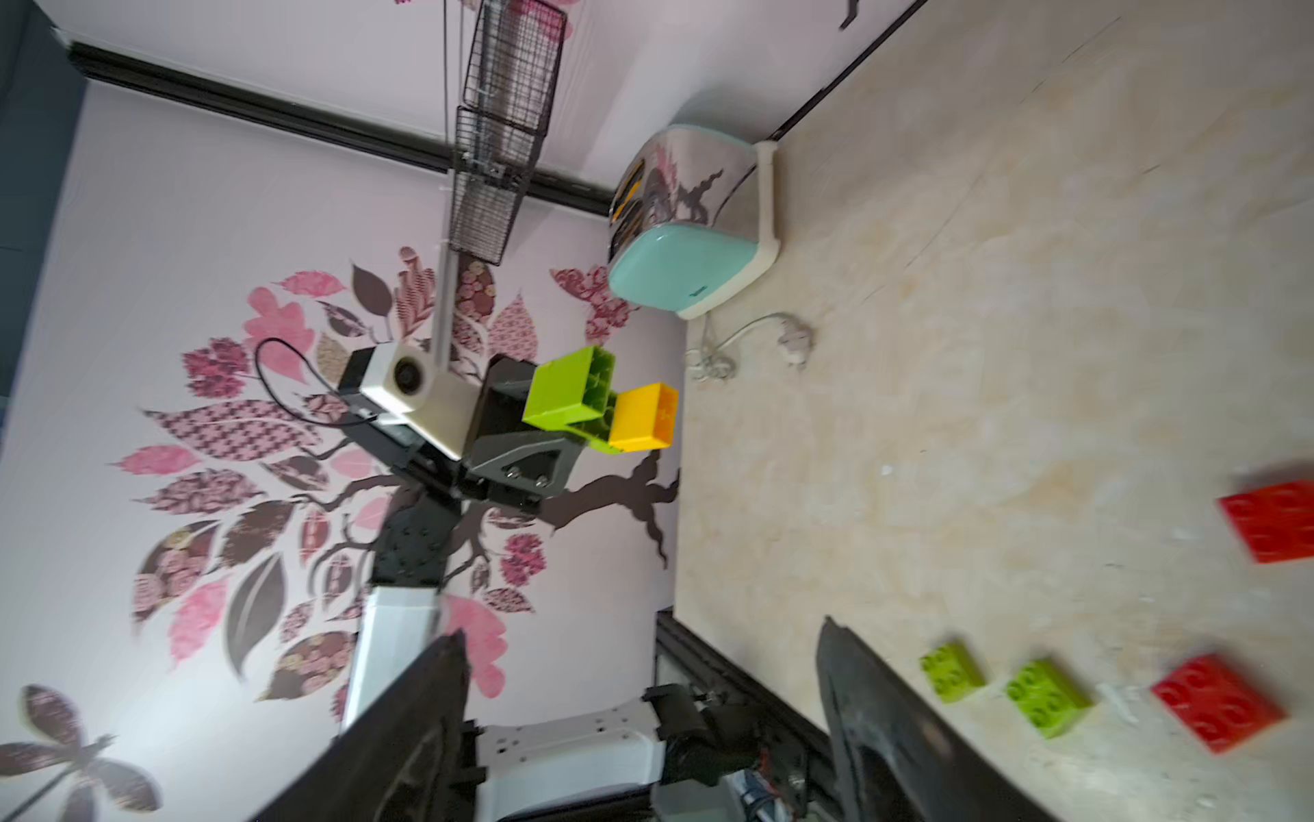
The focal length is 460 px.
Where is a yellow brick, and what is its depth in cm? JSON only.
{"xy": [645, 419], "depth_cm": 25.6}
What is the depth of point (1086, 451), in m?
0.311
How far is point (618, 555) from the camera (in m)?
0.876
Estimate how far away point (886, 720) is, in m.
0.075
